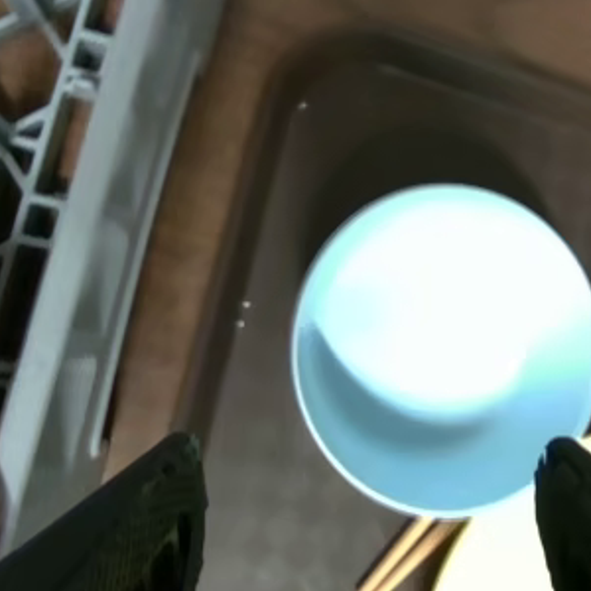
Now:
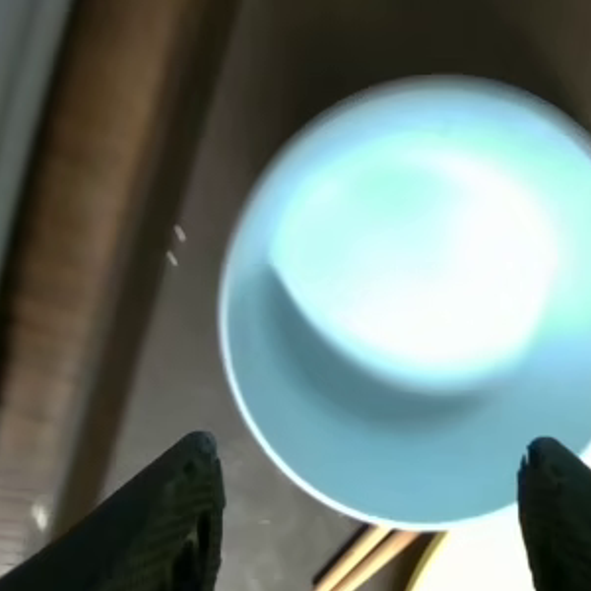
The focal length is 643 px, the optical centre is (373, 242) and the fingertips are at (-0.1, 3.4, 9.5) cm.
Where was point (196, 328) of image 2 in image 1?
[262, 376]
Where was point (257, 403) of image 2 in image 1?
[323, 429]
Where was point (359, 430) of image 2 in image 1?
[389, 453]
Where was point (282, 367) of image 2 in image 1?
[332, 406]
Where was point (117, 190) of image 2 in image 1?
[201, 271]
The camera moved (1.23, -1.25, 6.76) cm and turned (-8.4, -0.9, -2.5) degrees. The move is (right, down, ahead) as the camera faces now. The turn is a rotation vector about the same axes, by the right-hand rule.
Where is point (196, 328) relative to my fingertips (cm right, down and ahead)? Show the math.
Same point in image 1: (262, 376)
Lens distortion: small
Corrected for the turn = (262, 376) rotated by (8.4, 0.9, 2.5) degrees = (271, 275)
Shift in x = 271 - 196 = 75 px
Pixels from centre = 271 - 373 = -102 px
Depth = (focal length * move right - pixels from centre * move ahead) / shift = (643 * 1.23 - (-102) * 6.76) / 75 = (790.89 - (-689.52)) / 75 = 1480.41 / 75 = 19.7 cm
Right of the camera = (x - centre x) * depth / focal length = (196 - 373) * 19.7 / 643 = -5.4 cm
Down from the camera = (y - centre y) * depth / focal length = (328 - 242) * 19.7 / 643 = 2.6 cm
From the fingertips = (right, down, depth) - fingertips = (-5.4, 2.6, 19.7) - (-0.1, 3.4, 9.5) = (-5.3, -0.8, 10.2) cm
Is that point where the fingertips would close? no
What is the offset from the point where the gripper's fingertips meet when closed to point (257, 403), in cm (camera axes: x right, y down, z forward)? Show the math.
Same point in image 1: (323, 429)
Lens distortion: small
Corrected for the turn = (323, 429) rotated by (8.4, 0.9, 2.5) degrees = (329, 328)
Shift in y = 328 - 403 = -75 px
Pixels from centre = 328 - 242 = 86 px
Depth = (focal length * move down - pixels from centre * move ahead) / shift = (643 * (-1.25) - 86 * 6.76) / (-75) = (-803.75 - 581.36) / (-75) = -1385.11 / (-75) = 18.5 cm
Right of the camera = (x - centre x) * depth / focal length = (257 - 373) * 18.5 / 643 = -3.3 cm
Down from the camera = (y - centre y) * depth / focal length = (403 - 242) * 18.5 / 643 = 4.6 cm
From the fingertips = (right, down, depth) - fingertips = (-3.3, 4.6, 18.5) - (-0.1, 3.4, 9.5) = (-3.2, 1.2, 9.0) cm
Is that point where the fingertips would close? no
